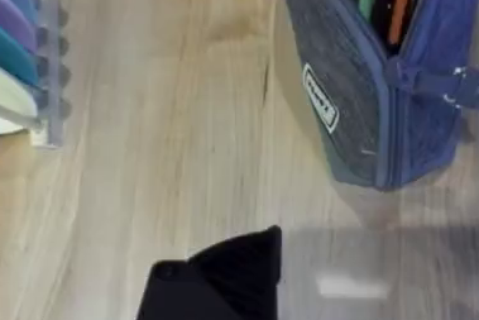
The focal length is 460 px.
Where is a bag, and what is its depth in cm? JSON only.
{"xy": [388, 99], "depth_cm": 21.3}
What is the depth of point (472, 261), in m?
0.269
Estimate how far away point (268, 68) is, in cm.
31.9
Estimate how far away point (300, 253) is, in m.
0.293
